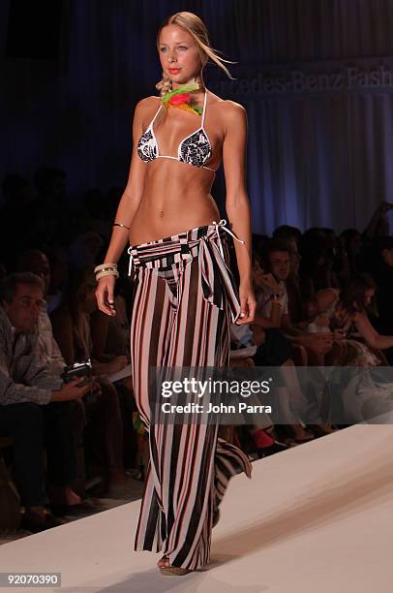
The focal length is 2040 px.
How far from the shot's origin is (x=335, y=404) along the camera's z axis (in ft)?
26.0

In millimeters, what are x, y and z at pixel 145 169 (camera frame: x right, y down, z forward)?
(-95, -239, 3834)

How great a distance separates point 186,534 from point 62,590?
0.26 m

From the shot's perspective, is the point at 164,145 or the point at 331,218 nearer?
the point at 164,145

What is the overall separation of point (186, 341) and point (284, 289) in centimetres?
446

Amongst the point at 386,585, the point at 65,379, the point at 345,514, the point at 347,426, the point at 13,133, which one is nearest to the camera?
the point at 386,585

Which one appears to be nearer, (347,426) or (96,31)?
(347,426)

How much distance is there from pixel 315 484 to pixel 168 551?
5.07ft

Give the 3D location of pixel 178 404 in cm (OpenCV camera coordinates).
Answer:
(-3, 19, 363)

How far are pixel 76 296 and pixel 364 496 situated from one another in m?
1.62

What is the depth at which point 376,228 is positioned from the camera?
11.1 m

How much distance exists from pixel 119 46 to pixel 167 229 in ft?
23.3

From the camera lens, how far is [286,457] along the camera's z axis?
590 cm

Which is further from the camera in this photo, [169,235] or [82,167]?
[82,167]

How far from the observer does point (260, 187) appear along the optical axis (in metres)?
11.3

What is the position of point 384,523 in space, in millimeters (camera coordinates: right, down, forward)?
(395, 476, 4281)

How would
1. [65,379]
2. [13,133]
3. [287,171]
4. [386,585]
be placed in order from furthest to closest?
[287,171]
[13,133]
[65,379]
[386,585]

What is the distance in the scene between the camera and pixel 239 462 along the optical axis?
385cm

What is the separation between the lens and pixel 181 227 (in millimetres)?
3669

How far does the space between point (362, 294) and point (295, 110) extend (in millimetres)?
3395

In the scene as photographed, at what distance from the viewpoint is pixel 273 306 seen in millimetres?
7771

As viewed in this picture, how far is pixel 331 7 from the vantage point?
11.4 meters

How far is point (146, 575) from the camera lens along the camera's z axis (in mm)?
3711
